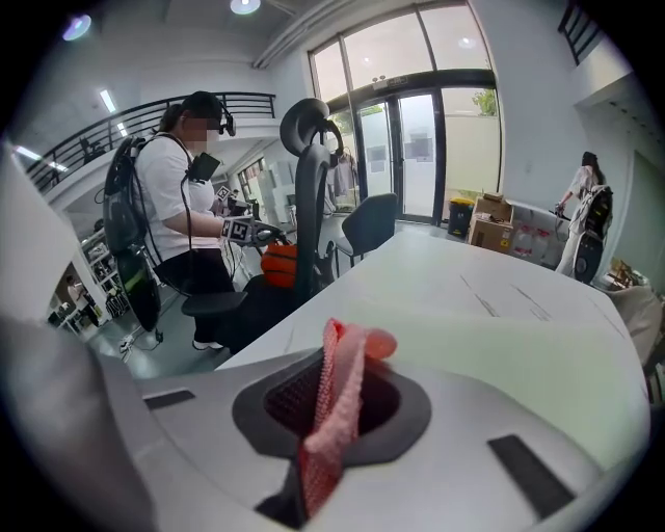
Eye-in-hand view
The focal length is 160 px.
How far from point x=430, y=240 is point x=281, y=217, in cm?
463.1 centimetres.
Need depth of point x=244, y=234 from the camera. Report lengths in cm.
46.8 centimetres.
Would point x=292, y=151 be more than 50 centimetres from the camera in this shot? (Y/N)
N.
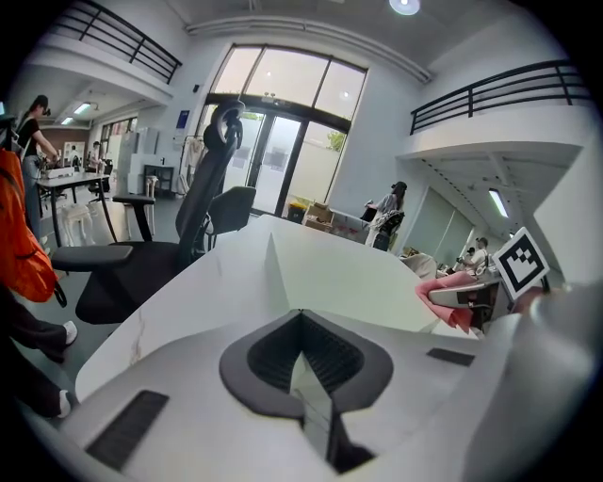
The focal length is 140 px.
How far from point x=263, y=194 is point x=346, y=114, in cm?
271.8 centimetres.
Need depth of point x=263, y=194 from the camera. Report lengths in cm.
320.6 centimetres.
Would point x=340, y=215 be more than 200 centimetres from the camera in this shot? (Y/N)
Y.
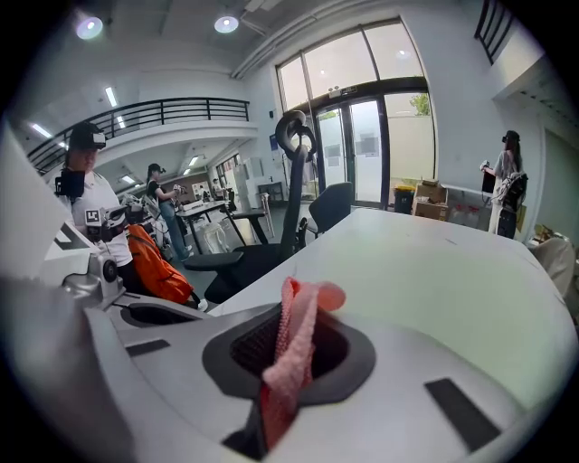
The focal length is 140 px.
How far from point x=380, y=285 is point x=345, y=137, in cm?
346.6 centimetres.
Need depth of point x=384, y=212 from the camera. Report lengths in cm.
47.4 centimetres.
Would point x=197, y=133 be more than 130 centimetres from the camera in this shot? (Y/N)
Y.
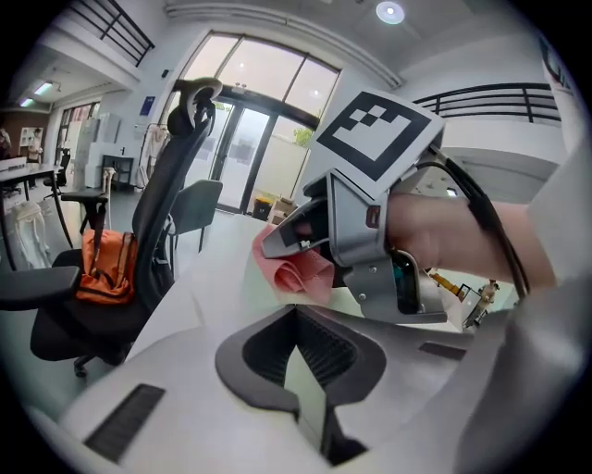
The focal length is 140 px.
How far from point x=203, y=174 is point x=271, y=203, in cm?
164.7 centimetres.
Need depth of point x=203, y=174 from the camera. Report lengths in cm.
259.4 centimetres.
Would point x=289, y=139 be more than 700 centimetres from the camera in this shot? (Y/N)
N.
